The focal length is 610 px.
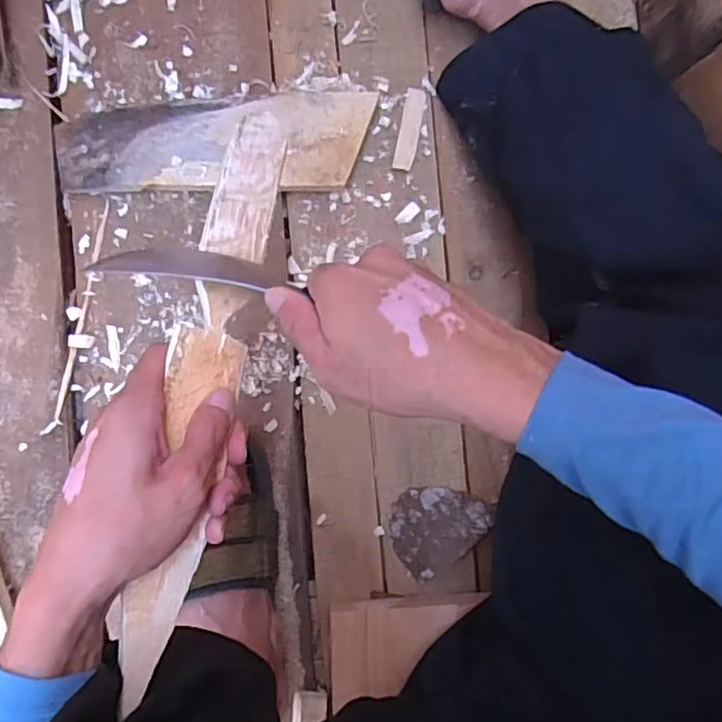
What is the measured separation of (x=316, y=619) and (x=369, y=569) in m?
0.07

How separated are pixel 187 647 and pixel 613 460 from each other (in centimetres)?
28.9

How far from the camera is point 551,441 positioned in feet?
0.90

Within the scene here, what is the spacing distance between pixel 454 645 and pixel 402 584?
0.261 feet

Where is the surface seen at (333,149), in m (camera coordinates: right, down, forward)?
(-0.025, -0.194, 0.564)

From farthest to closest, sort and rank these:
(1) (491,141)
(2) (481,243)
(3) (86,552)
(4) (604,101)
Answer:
1. (2) (481,243)
2. (1) (491,141)
3. (4) (604,101)
4. (3) (86,552)

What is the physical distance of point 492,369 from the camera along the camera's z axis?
0.28 meters

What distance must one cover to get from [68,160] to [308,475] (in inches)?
13.92

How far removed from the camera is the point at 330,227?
0.58 metres

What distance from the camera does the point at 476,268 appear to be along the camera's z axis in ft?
1.95

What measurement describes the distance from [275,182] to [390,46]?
0.29m

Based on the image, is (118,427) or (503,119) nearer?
(118,427)

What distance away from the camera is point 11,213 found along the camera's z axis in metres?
0.55

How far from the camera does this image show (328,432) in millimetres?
572

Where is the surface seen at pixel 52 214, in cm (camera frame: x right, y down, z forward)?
(-27.8, -13.2, 55.3)

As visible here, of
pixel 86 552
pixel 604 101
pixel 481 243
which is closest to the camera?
pixel 86 552

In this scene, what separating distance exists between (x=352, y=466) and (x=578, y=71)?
0.39 meters

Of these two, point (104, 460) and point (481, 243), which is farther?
point (481, 243)

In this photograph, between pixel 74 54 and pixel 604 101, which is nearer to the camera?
pixel 604 101

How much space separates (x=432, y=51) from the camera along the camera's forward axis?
0.60 metres

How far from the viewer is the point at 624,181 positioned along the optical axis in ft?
1.50

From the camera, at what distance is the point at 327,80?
58.8 cm

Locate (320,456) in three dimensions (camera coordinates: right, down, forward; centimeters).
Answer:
(-3.8, 8.9, 57.0)
